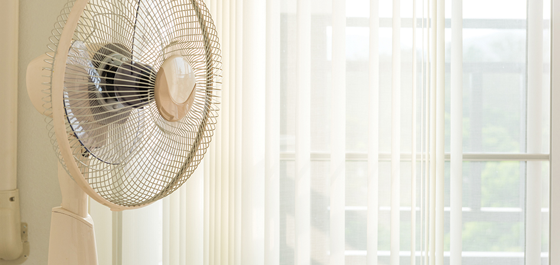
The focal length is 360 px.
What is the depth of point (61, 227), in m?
0.69
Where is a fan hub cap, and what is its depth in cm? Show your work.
Position in the image: (175, 88)
Opposite edges: (172, 121), (177, 55)
Size in the image = √((177 - 172)² + (121 - 55)²) = 66 px
Physical size ≈ 12.3 cm
Depth = focal length × physical size / size in the image = 360 × 12.3 / 66 = 67.1 cm
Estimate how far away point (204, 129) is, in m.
0.81
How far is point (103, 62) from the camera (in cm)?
63.2
